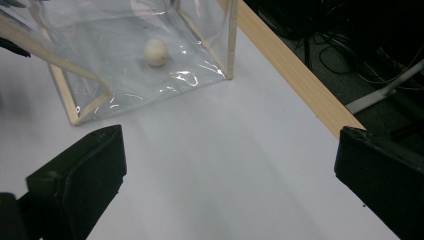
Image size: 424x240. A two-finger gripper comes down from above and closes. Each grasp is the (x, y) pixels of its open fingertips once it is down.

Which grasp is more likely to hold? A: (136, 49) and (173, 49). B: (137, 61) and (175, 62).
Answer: A

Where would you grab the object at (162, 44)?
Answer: [[137, 52], [174, 50]]

